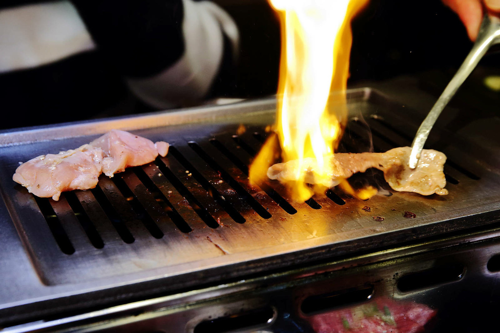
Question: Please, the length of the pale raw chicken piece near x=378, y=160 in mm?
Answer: roughly 125 millimeters

